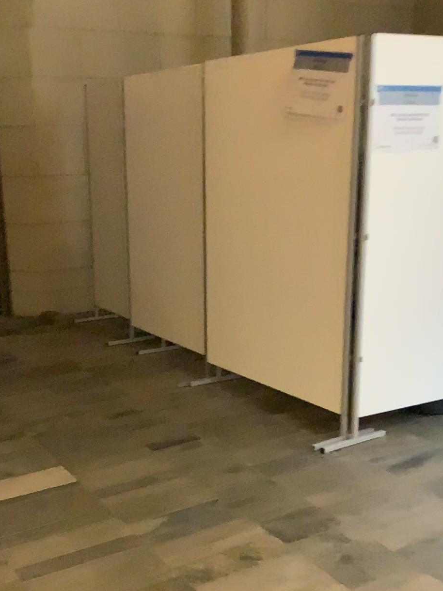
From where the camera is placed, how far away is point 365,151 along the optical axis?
364 cm

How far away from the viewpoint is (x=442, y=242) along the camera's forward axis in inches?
157

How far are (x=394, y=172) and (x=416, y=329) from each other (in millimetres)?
814

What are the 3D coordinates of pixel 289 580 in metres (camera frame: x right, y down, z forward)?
(0.24, 1.00, 2.68)

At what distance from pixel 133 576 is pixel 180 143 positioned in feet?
9.96

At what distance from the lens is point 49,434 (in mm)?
3974

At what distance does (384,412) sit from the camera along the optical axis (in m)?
4.11

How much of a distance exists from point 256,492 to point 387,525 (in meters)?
0.58

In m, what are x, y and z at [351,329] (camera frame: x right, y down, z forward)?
(0.63, 0.17, 3.81)

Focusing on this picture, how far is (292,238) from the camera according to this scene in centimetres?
407

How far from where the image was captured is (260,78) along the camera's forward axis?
4.16 meters

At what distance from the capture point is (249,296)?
4471 mm

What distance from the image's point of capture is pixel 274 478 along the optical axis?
11.4ft

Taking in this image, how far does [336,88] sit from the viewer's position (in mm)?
3726

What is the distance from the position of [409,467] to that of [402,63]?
1856 millimetres

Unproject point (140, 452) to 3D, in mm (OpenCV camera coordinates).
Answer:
(-399, 774, 3757)
